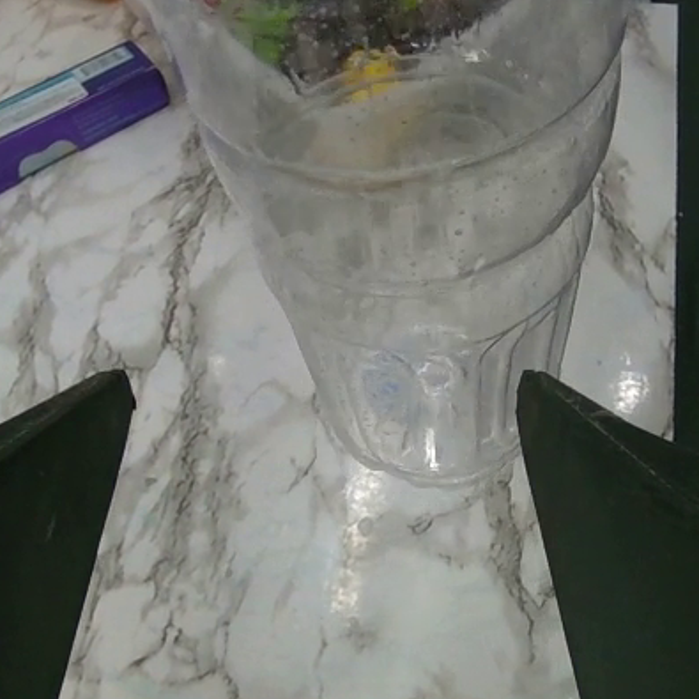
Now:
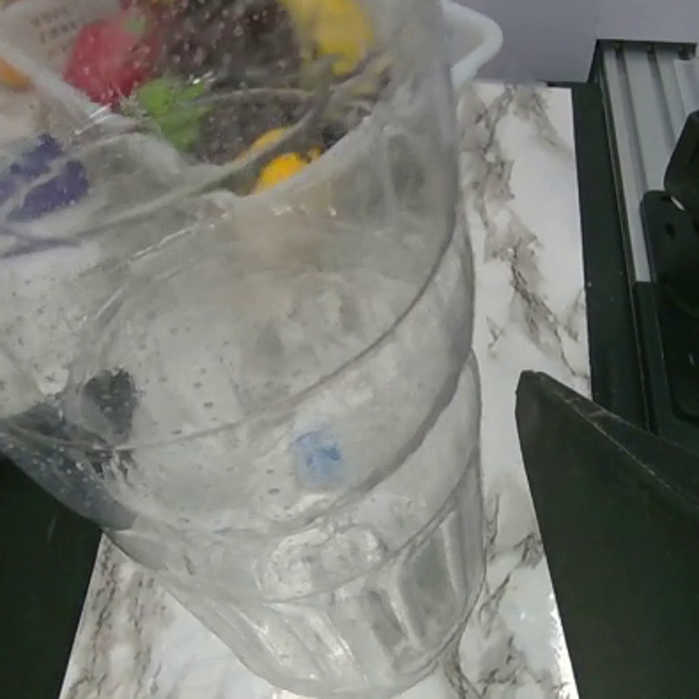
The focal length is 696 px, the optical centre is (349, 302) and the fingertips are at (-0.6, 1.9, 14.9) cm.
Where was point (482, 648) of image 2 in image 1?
[542, 565]
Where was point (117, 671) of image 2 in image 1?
[195, 555]
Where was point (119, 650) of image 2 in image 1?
[197, 536]
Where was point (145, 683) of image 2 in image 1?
[221, 568]
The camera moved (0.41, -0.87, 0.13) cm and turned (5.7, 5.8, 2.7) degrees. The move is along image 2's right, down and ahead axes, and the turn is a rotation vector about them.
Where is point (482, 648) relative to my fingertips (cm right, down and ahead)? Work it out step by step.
In image 1: (542, 565)
Lens distortion: small, but the parallax is too slight for a reliable depth
Estimated depth ≈ 33.6 cm
Right of the camera ≈ 6.5 cm
Down from the camera ≈ 16.9 cm
From the fingertips = (right, down, depth) - fingertips = (6.5, 16.9, 33.6) - (-0.6, 1.9, 14.9) = (7.1, 15.0, 18.7) cm
Is that point where the fingertips would close? no
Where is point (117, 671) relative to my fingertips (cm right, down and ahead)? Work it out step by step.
In image 1: (195, 555)
Lens distortion: small, but the parallax is too slight for a reliable depth
Estimated depth ≈ 33.5 cm
Right of the camera ≈ -11.3 cm
Down from the camera ≈ 18.0 cm
From the fingertips = (right, down, depth) - fingertips = (-11.3, 18.0, 33.5) - (-0.6, 1.9, 14.9) = (-10.7, 16.1, 18.6) cm
Is that point where the fingertips would close? no
